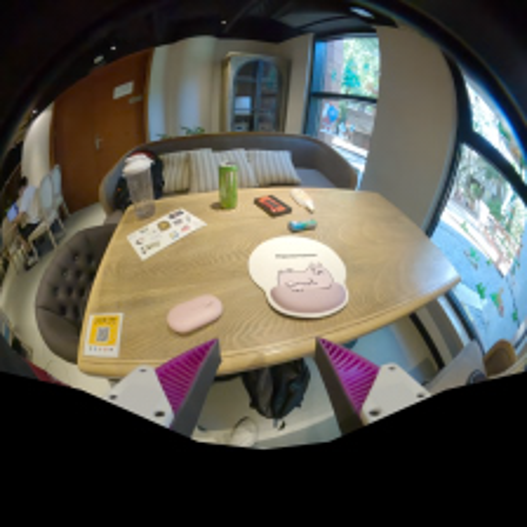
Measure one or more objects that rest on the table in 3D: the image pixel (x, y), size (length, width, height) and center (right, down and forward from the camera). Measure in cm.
cat mouse pad: [297, 276]; [23.6, 21.6, 2.0]; [7.9, 1.1, 44.9] cm

